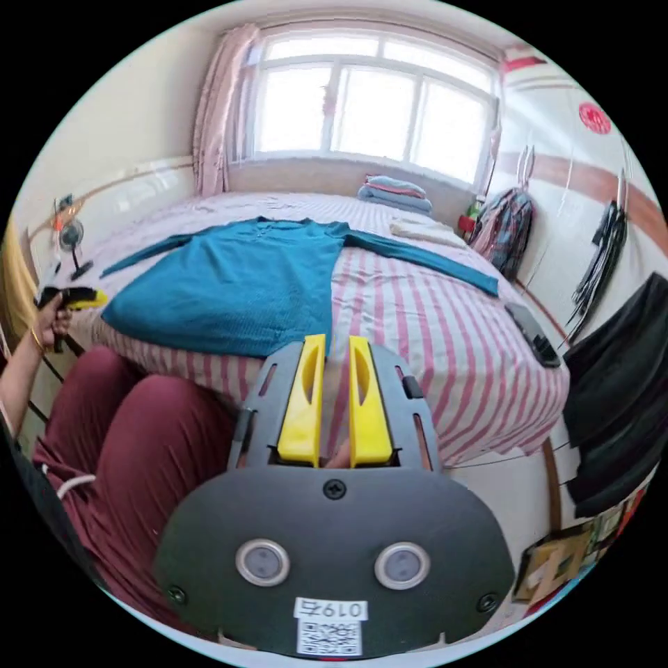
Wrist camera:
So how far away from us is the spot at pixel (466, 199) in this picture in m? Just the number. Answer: 1.355
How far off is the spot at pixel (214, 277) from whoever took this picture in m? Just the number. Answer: 0.313
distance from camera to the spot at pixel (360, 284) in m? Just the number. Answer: 0.338
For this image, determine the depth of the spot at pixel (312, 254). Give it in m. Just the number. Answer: 0.411
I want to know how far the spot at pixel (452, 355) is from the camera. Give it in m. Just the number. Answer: 0.228
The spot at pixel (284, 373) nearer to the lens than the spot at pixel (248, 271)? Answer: yes
